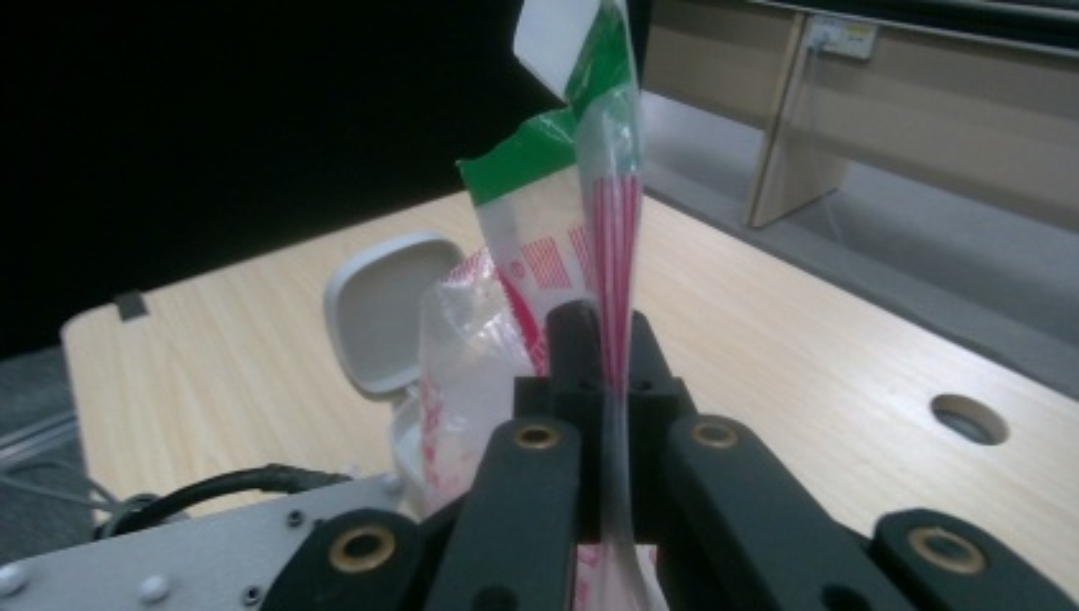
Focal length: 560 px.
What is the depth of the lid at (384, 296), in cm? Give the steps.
Actual size ~ 7.4 cm
Edges: (353, 380), (408, 235)
Apparent size = sqrt((408 - 353)**2 + (380 - 235)**2) = 155 px
Depth = focal length * actual size / apparent size = 560 * 7.4 / 155 = 26.7 cm
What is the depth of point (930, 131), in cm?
138.3
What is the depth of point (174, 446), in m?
0.383
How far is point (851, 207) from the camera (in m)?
1.968
